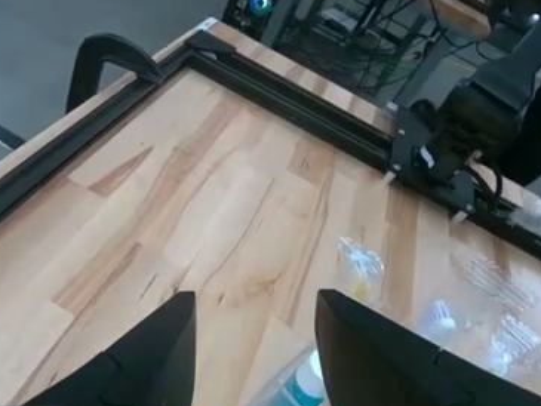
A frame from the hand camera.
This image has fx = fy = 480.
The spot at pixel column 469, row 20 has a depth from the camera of 168.5 centimetres.
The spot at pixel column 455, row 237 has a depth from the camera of 63.2 centimetres.
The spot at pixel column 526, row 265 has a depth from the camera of 65.3 centimetres.
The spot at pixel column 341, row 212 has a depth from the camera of 56.5 centimetres.
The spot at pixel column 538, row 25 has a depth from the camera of 59.7 centimetres.
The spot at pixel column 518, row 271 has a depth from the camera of 63.5 centimetres.
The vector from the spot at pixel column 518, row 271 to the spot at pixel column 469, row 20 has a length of 130.1 centimetres.
